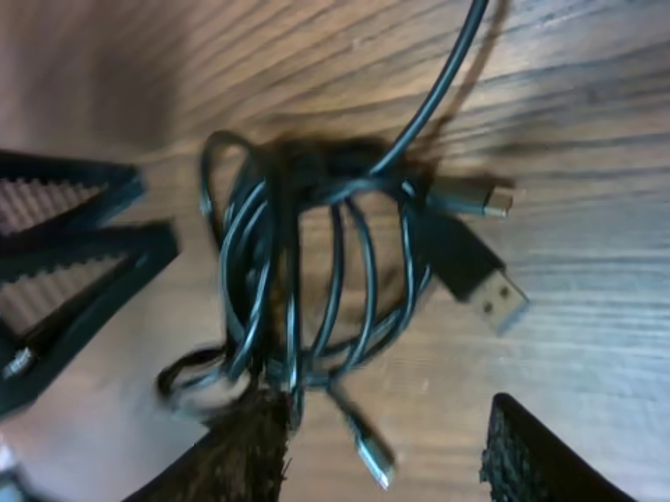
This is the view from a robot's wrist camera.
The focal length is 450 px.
<question>How long is it, the small connector at (458, 195) (meters)?</question>
<answer>0.029</answer>
<question>Please tell me the depth of the small connector at (458, 195) as seen from the camera. Answer in meters.</question>
<answer>0.156</answer>
